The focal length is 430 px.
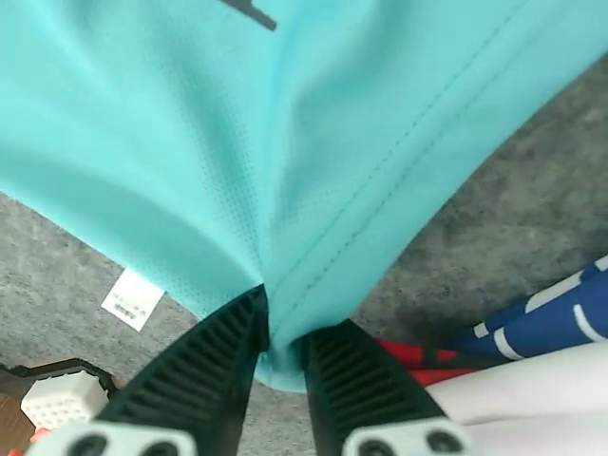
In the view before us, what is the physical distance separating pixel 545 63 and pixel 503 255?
62mm

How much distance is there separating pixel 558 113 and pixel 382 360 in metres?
0.075

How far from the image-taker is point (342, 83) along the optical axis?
105 millimetres

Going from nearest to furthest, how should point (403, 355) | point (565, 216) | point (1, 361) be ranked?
point (565, 216) < point (403, 355) < point (1, 361)

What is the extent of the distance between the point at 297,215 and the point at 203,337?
0.041 metres

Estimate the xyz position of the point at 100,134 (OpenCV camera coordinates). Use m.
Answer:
(-0.065, -0.029, 0.130)

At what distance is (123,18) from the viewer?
0.357 ft

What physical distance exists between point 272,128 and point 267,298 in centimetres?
4.8

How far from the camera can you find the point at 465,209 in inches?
5.11

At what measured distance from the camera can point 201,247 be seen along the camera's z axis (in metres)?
0.143

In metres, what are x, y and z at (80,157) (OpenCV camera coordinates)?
(-0.073, -0.022, 0.135)

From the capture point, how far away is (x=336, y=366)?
9.8 centimetres

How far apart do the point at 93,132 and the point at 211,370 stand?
83 millimetres

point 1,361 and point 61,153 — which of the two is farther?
point 1,361

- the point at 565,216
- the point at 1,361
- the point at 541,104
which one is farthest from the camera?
the point at 1,361

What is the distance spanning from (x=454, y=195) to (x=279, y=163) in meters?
0.052

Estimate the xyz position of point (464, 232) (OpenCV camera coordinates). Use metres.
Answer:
(0.047, 0.001, 0.135)

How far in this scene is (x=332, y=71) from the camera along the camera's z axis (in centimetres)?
10.3

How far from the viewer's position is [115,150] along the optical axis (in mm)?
132

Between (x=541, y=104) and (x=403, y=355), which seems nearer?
(x=541, y=104)

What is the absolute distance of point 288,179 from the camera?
0.118 metres

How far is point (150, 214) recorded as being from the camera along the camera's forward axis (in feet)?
0.463

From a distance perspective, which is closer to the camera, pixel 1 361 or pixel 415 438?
pixel 415 438
